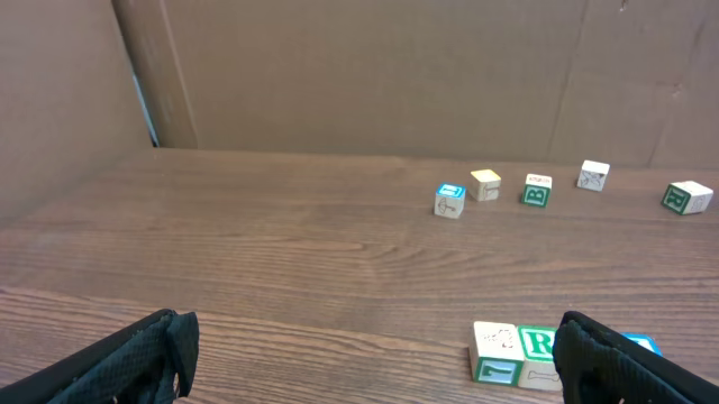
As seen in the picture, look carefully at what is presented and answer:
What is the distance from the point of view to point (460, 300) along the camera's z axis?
1.080 ft

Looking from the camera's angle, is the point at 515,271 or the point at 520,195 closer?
the point at 515,271

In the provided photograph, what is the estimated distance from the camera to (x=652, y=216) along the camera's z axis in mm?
435

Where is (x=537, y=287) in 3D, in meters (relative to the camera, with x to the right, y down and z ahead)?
(0.165, 0.079, 0.339)

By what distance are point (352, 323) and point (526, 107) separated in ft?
1.398

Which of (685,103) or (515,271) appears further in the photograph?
(685,103)

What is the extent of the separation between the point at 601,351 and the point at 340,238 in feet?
1.149

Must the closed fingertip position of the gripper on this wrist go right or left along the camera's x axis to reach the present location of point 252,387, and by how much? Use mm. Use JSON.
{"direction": "left", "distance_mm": 78}

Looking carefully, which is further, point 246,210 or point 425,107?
point 425,107

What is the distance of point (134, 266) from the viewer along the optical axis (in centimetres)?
38.6

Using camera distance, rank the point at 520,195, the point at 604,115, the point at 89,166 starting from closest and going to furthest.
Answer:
1. the point at 520,195
2. the point at 604,115
3. the point at 89,166

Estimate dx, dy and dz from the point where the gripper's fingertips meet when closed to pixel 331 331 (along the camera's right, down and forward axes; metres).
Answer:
(-0.023, 0.073, 0.209)

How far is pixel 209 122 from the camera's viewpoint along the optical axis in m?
0.679

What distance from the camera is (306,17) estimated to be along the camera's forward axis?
54.8cm

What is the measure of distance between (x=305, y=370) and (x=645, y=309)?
292 mm

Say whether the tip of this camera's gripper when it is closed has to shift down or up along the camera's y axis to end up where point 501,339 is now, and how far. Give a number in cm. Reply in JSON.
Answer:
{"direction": "down", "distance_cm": 6.2}

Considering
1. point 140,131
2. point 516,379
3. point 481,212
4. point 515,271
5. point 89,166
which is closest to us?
point 516,379

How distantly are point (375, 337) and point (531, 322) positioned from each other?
13.2cm

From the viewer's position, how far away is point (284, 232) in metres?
0.431

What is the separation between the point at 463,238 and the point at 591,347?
1.106ft

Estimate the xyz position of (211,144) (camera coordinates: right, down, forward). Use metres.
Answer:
(-0.288, -0.115, 0.703)

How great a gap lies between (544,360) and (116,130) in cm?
70.9

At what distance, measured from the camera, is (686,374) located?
0.063 metres

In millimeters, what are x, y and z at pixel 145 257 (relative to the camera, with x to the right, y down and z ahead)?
(-237, 60, 399)

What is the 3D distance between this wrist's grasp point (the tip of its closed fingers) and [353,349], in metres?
0.209

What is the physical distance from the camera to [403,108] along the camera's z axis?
0.585 m

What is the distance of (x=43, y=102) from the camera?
0.503 meters
